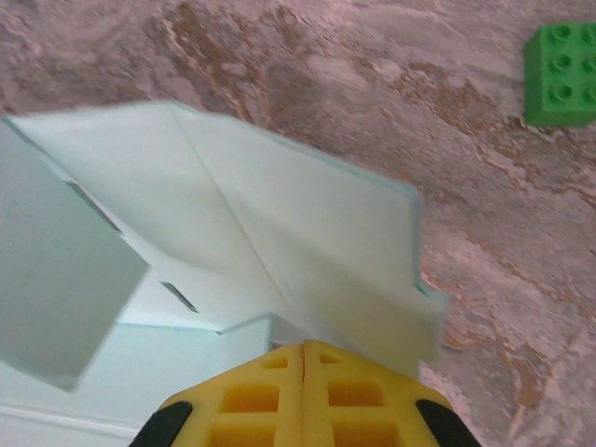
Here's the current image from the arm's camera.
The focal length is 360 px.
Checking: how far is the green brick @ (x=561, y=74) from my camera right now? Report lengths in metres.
0.182m, roughly.
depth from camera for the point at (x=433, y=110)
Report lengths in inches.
Its depth is about 8.2in.
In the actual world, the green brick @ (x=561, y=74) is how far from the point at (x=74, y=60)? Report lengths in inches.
Best guess: 11.5in.
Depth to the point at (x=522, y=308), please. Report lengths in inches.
Close to 7.4in.
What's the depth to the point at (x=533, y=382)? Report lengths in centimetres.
Maybe 18.3cm.
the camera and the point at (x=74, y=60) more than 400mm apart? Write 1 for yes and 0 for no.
0
